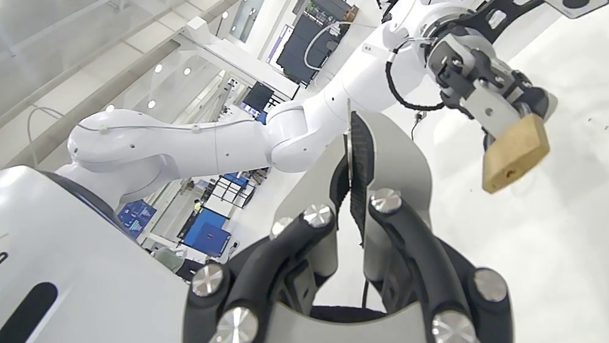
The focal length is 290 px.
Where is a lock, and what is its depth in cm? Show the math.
Pixel: (518, 150)
Endpoints: (482, 179), (544, 128)
Size in the image = √((544 − 482)² + (179 − 128)²) = 80 px
Actual size ≈ 4.7 cm
Distance = focal length × actual size ÷ size in the image = 290 × 4.7 ÷ 80 = 17.0 cm
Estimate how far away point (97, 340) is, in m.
0.270
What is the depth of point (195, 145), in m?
0.476
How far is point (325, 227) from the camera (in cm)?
8.3
